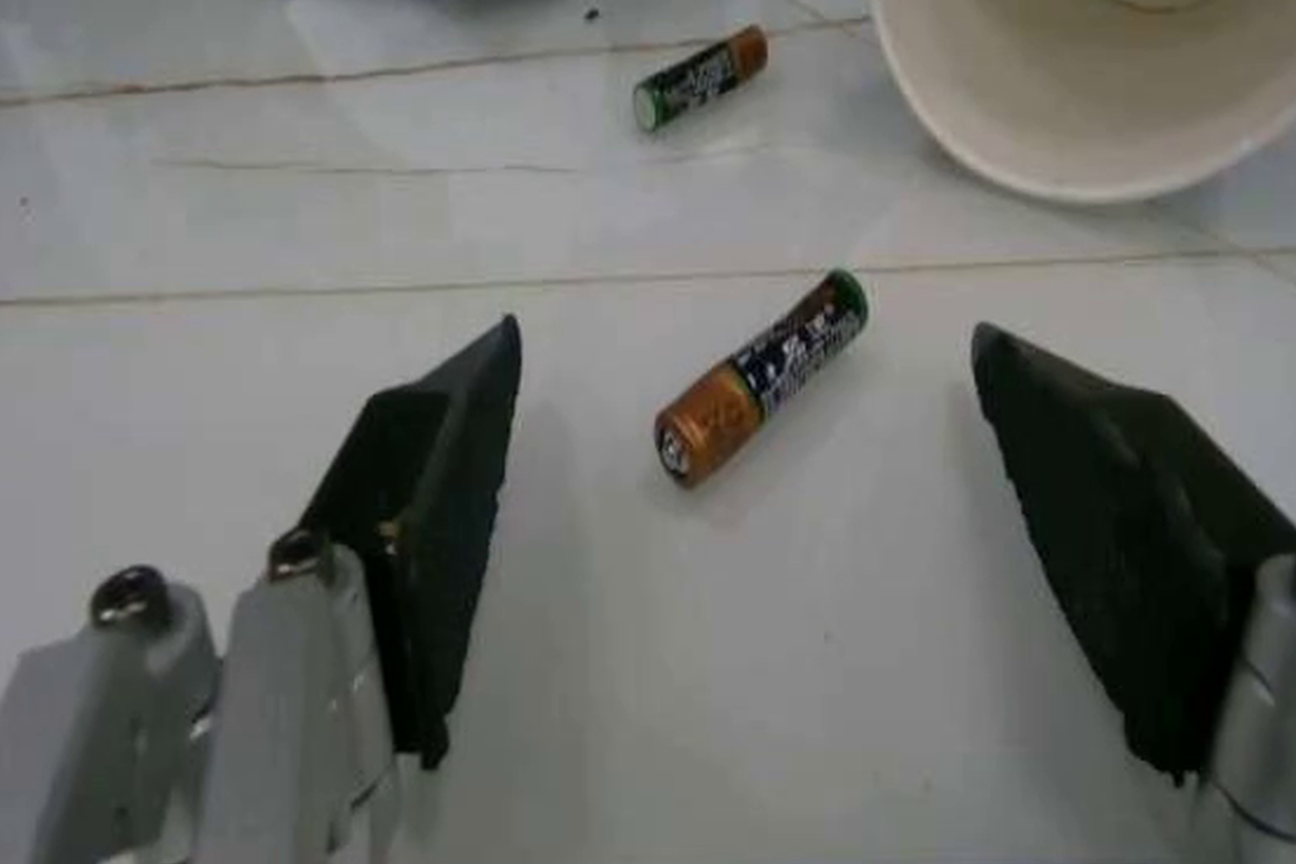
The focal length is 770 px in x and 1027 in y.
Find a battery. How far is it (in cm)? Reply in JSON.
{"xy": [761, 379], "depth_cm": 12.7}
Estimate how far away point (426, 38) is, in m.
0.27
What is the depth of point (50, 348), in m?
0.16
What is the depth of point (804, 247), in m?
0.16
